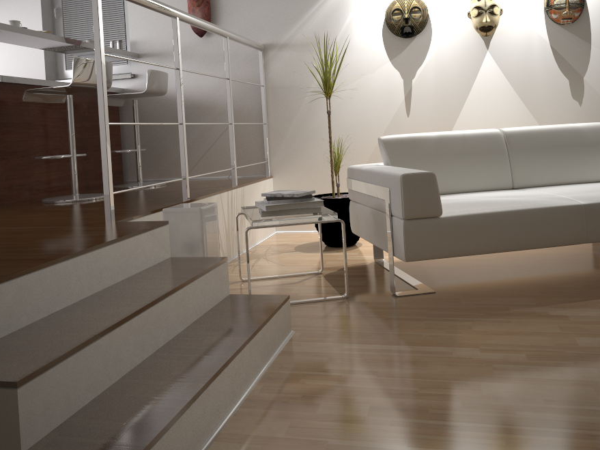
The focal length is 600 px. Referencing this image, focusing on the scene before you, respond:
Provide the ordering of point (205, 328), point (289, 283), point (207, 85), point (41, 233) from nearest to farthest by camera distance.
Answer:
point (205, 328)
point (41, 233)
point (289, 283)
point (207, 85)

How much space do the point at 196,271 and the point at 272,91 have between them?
2.71m

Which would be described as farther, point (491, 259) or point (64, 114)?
point (64, 114)

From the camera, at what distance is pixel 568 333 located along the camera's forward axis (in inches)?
88.5

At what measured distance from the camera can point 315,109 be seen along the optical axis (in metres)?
4.57

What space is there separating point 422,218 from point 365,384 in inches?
37.9

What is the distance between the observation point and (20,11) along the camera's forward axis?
5068 mm

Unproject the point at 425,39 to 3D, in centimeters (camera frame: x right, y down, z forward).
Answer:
(93, -136, 428)

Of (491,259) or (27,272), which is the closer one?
(27,272)

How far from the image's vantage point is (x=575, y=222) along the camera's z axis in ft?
9.15

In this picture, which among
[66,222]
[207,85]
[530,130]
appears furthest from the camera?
[207,85]

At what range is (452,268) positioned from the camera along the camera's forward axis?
3.30m

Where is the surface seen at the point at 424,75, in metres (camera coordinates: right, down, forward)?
(0.92, -1.10, 4.32)

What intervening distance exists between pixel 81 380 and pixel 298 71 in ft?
11.3

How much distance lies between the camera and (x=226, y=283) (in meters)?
2.44

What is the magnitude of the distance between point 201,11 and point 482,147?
2.53 metres

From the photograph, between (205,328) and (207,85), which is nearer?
(205,328)

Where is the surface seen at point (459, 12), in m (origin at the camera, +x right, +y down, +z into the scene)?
(1.16, -1.54, 4.19)

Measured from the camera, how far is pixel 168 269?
227 centimetres

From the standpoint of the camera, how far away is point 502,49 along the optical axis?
4.16 metres

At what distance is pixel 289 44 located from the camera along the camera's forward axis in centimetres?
453

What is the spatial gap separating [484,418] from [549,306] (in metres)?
1.07

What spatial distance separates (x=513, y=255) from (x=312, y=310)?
147cm
